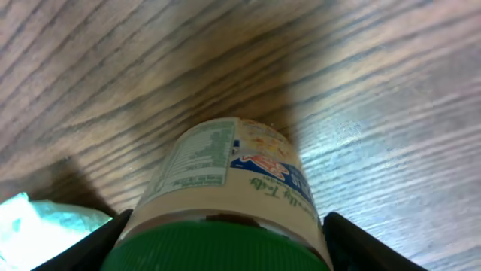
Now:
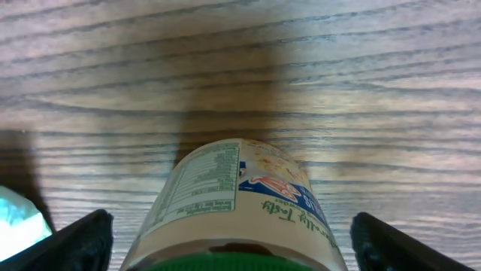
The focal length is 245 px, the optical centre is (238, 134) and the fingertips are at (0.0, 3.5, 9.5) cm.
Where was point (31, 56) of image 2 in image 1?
[38, 93]
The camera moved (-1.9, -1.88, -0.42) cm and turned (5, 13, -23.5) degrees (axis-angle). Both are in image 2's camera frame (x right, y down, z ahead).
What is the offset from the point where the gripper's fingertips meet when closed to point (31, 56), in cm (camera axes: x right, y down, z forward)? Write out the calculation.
Same point in image 1: (38, 93)
Lens distortion: small
Corrected for the turn = (38, 93) rotated by (-5, -13, 23.5) degrees = (-28, 3)
Disparity in x = -28 − 31 = -59 px
Pixels from centre = -28 − 238 = -266 px
Depth = (focal length × move right − pixels from centre × move ahead) ÷ disparity = (245 × (-1.9) − (-266) × (-0.42)) ÷ (-59) = (-465.5 − 111.72) ÷ (-59) = -577.22 ÷ (-59) = 9.8 cm
Right of the camera = (x − centre x) × depth ÷ focal length = (31 − 238) × 9.8 ÷ 245 = -8.3 cm
Down from the camera = (y − centre y) × depth ÷ focal length = (56 − 134) × 9.8 ÷ 245 = -3.1 cm
Offset = (right, down, depth) − fingertips = (-8.3, -3.1, 9.8) − (0.0, 3.5, 9.5) = (-8.3, -6.6, 0.3) cm
Would the fingertips close on that exact spot? no
